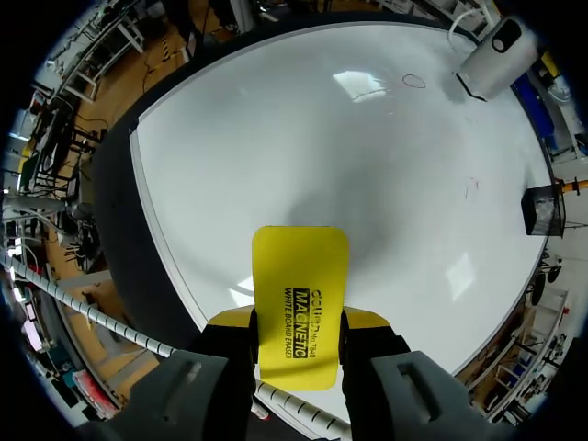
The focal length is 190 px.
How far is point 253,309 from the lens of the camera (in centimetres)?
8.9

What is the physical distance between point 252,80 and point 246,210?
0.512 ft

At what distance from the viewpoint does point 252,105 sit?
17.4cm

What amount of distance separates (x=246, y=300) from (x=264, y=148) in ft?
0.48

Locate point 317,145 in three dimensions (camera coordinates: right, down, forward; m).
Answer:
(0.017, -0.075, 0.172)

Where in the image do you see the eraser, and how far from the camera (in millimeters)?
(300, 308), 87 millimeters

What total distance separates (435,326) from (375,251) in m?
0.14

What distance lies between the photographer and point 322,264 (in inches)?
3.50

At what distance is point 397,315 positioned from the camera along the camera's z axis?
0.547ft

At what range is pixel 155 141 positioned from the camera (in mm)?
176

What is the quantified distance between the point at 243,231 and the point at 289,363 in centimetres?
12.0

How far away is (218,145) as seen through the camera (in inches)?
6.85

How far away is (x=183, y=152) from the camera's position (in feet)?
0.57

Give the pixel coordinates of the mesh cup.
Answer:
(537,209)

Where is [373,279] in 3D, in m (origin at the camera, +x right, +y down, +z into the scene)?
(0.070, 0.052, 0.168)

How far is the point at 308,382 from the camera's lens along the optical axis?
0.08m

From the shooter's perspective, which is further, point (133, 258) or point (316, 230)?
point (133, 258)

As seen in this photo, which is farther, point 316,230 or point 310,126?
point 310,126
